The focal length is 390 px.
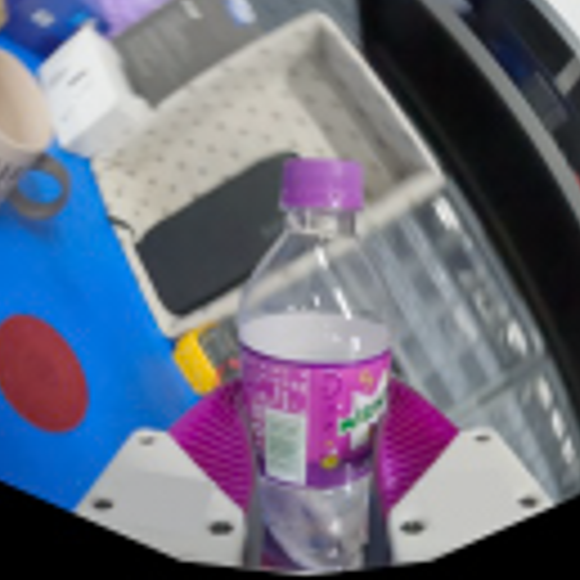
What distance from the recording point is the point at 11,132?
0.23 meters

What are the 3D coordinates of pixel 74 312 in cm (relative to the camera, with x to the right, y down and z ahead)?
(-18.5, 2.7, 30.4)

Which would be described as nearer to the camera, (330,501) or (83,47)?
(330,501)

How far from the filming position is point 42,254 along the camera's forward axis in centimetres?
29.3

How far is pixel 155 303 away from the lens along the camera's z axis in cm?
43.0

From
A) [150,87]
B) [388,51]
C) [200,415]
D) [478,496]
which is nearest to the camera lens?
[478,496]

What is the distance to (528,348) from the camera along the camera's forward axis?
0.44 m

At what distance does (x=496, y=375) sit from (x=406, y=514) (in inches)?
17.56

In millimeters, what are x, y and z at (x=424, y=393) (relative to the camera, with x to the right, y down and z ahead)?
(167, 136, 469)

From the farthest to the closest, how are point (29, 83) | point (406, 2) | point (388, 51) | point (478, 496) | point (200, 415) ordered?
1. point (388, 51)
2. point (406, 2)
3. point (29, 83)
4. point (200, 415)
5. point (478, 496)

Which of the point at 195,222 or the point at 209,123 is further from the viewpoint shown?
the point at 209,123

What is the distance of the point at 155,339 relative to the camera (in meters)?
0.41

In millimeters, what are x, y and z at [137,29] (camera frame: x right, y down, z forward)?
(-217, -344, 420)

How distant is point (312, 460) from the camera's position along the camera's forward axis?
0.12 metres

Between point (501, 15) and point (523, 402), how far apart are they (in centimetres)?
60.4

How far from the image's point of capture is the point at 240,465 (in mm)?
99

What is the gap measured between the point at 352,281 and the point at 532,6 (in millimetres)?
577

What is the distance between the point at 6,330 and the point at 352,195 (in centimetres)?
24.7

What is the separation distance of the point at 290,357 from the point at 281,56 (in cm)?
42.3

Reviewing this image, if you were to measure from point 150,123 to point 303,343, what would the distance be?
0.41 meters

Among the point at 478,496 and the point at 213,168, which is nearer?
the point at 478,496

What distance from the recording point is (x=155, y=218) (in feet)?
1.63

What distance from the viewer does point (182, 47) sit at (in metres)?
0.44
